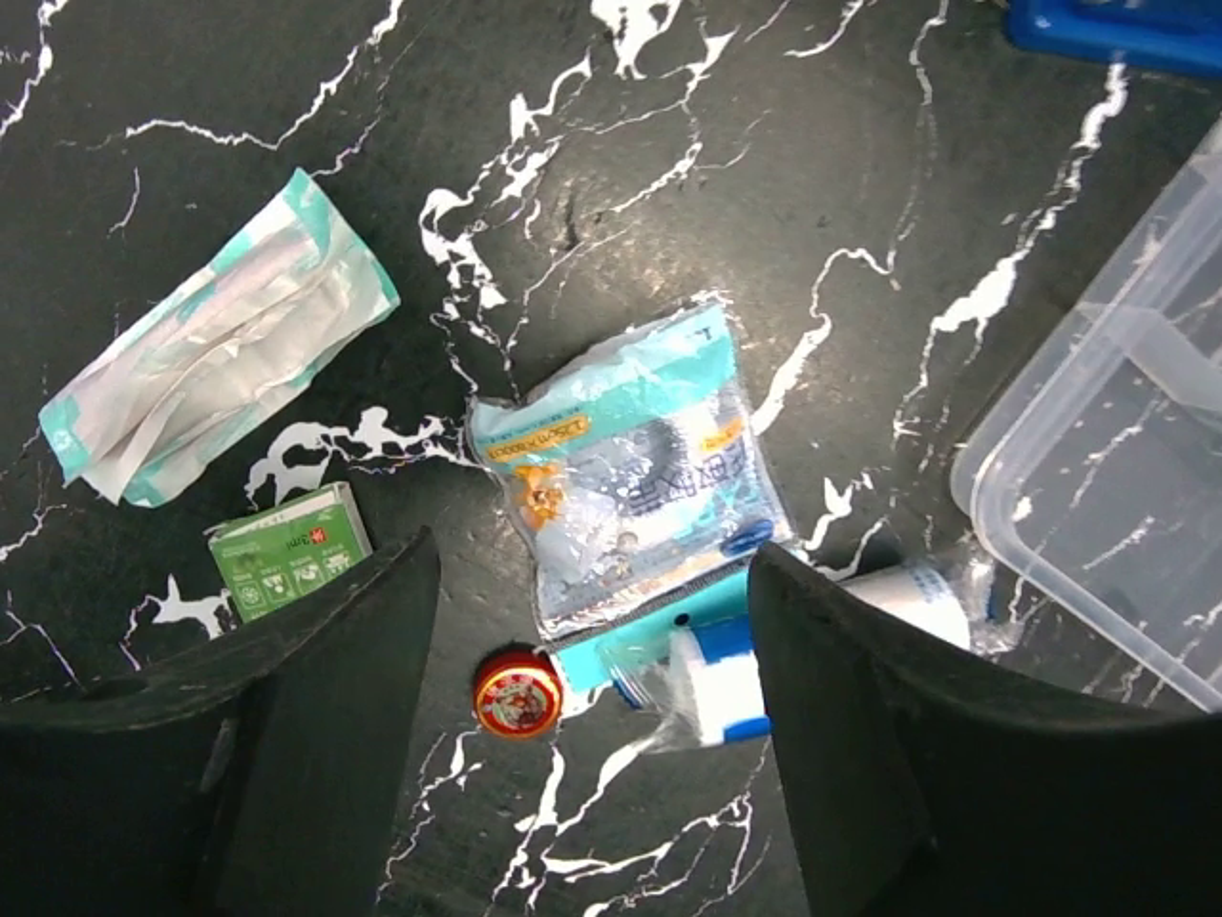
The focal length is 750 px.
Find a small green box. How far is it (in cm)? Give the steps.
Pixel: (273, 554)
Edge pixels: (223, 578), (360, 518)
Apparent span = sqrt((360 - 223)^2 + (578 - 518)^2) = 150 px
Real span ≈ 3.5 cm
Depth = focal length * real span / apparent span = 750 * 3.5 / 150 = 17.5 cm
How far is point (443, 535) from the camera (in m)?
0.206
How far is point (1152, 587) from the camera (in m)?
0.247
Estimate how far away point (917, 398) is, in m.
0.215
